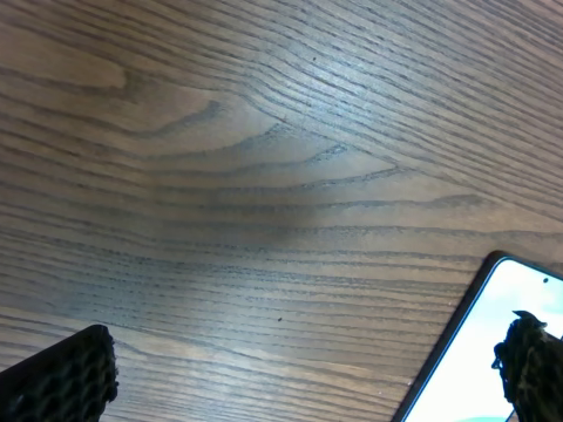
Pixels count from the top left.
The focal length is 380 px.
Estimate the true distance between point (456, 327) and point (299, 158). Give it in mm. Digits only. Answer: 139
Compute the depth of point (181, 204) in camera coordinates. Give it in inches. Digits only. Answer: 7.3
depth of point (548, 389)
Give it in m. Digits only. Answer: 0.075
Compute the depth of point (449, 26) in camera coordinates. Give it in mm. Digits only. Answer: 176
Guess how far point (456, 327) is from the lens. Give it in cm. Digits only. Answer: 22.1
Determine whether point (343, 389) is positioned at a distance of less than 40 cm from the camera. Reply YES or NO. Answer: YES
